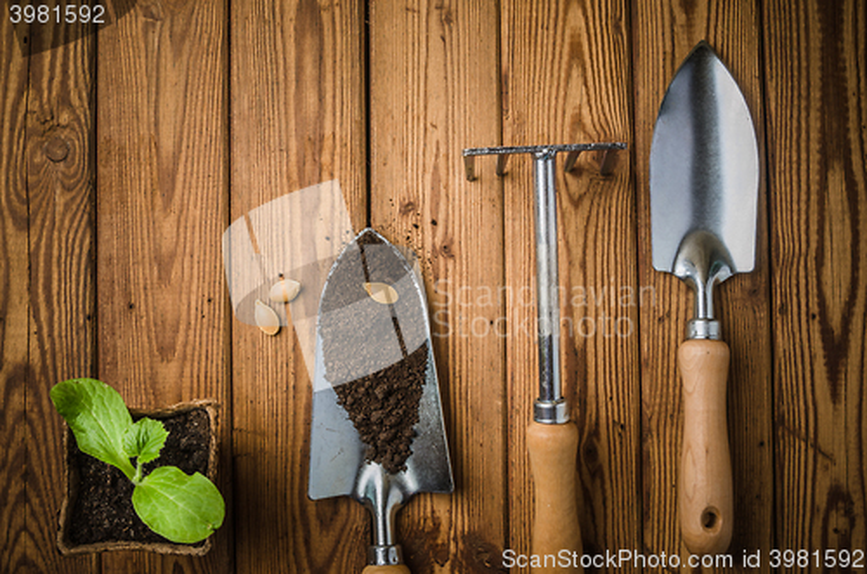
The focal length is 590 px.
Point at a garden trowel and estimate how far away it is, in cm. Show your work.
Position in the image: (703, 260)
Endpoints: (703, 42), (706, 552)
Span in the image = √((706 - 703)² + (552 - 42)²) = 510 px
Real span ≈ 28.3 cm
Depth = focal length · real span / span in the image = 590 · 28.3 / 510 = 32.7 cm
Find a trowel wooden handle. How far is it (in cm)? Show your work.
Position in the image: (704, 450)
Endpoints: (703, 340), (706, 554)
Span in the image = √((706 - 703)² + (554 - 340)²) = 214 px
Real span ≈ 11.1 cm
Depth = focal length · real span / span in the image = 590 · 11.1 / 214 = 30.6 cm
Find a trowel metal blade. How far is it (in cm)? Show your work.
Position in the image: (377, 354)
Endpoints: (370, 229), (370, 496)
Span in the image = 496 - 229 = 267 px
Real span ≈ 15.1 cm
Depth = focal length · real span / span in the image = 590 · 15.1 / 267 = 33.4 cm
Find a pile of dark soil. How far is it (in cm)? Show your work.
Position in the image: (375, 351)
Endpoints: (361, 236), (391, 472)
Span in the image = √((391 - 361)² + (472 - 236)²) = 238 px
Real span ≈ 13.4 cm
Depth = focal length · real span / span in the image = 590 · 13.4 / 238 = 33.2 cm
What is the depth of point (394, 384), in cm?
32.9
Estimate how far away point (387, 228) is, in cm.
34.8
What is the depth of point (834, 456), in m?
0.333
